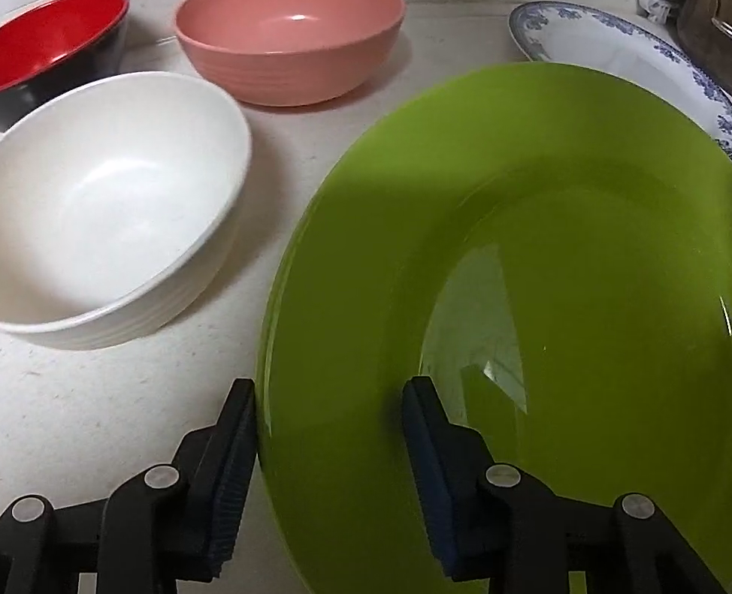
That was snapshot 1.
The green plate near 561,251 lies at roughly 14.3 centimeters from the camera.
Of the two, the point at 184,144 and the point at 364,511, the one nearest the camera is the point at 364,511.
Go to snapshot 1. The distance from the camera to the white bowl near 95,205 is 18.8 centimeters.
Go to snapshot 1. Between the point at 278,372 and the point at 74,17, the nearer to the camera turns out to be the point at 278,372.
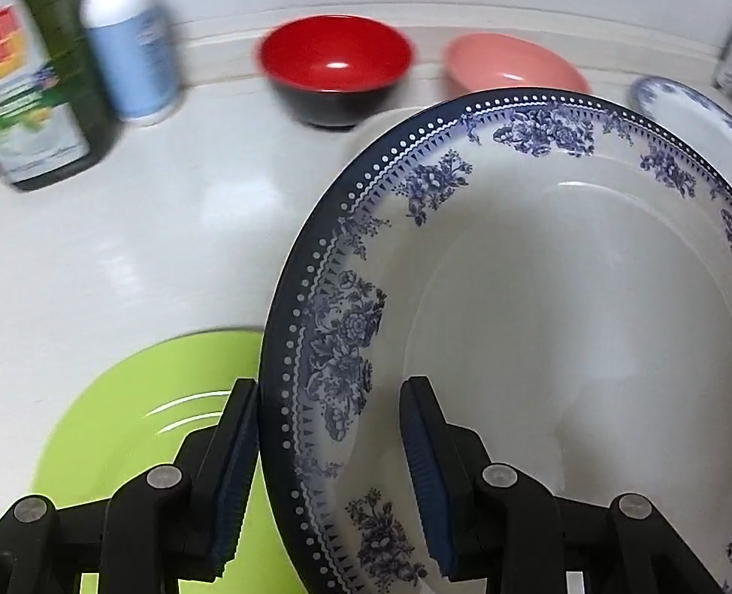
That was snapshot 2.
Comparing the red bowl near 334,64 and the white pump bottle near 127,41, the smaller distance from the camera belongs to the white pump bottle.
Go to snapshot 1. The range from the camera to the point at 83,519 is 6.5 centimeters.
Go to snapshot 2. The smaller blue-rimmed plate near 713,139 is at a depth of 40.5 centimeters.
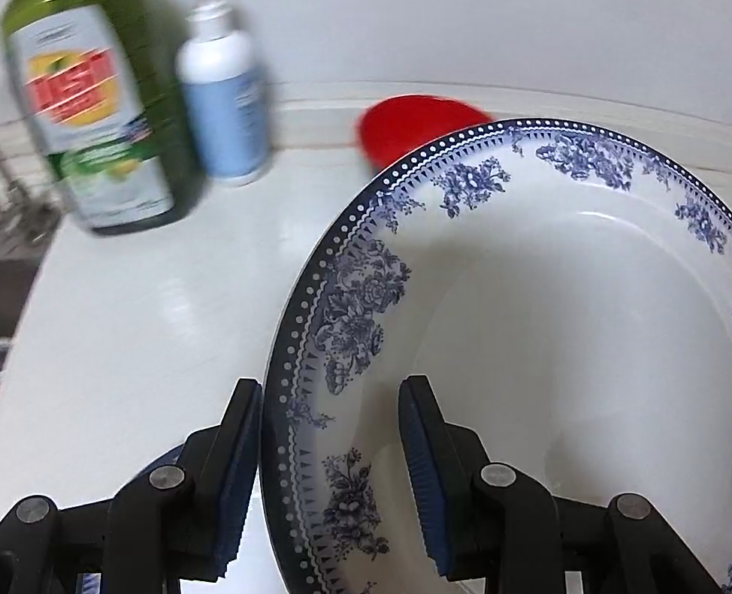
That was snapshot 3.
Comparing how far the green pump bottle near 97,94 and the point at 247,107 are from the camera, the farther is the point at 247,107.
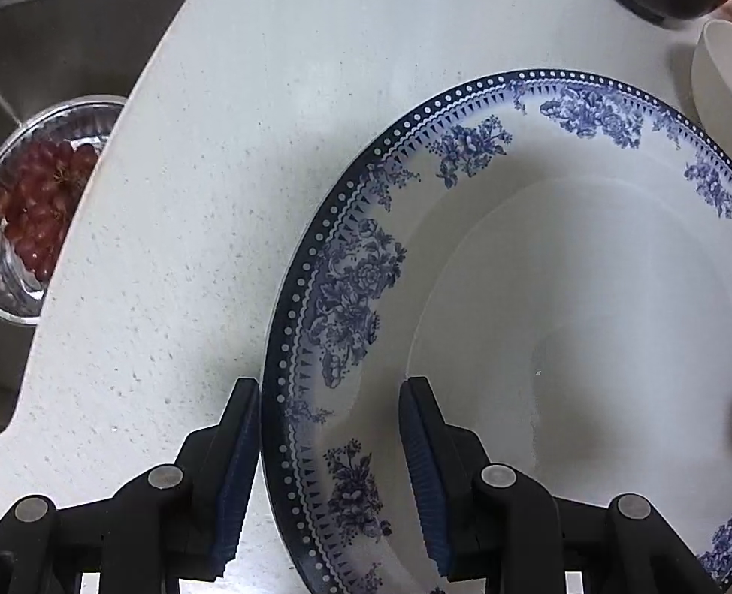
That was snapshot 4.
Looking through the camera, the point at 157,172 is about 18.6 centimeters away.
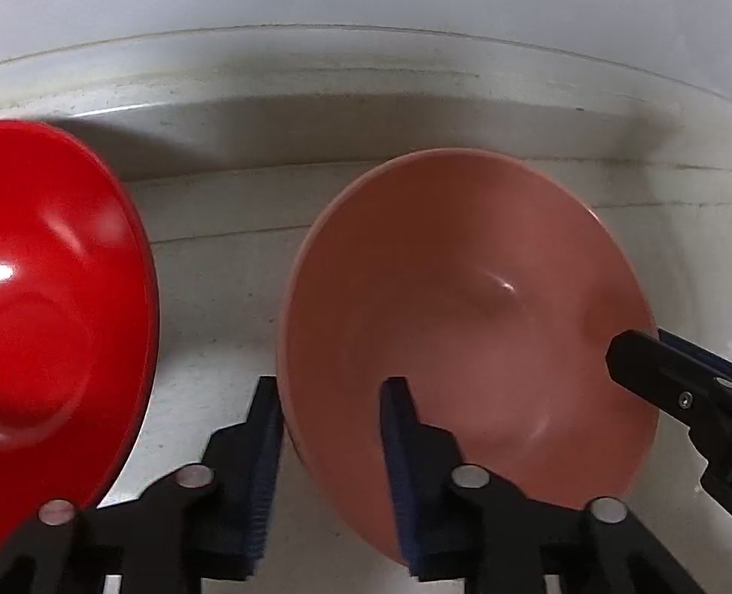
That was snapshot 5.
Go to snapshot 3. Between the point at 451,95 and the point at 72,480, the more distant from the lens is the point at 451,95.
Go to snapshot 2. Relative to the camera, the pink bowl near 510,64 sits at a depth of 36.5 centimeters.
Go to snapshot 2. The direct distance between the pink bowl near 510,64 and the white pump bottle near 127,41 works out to 32.3 centimeters.
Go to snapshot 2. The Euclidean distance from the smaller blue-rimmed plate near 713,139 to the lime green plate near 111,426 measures 62.9 centimeters.
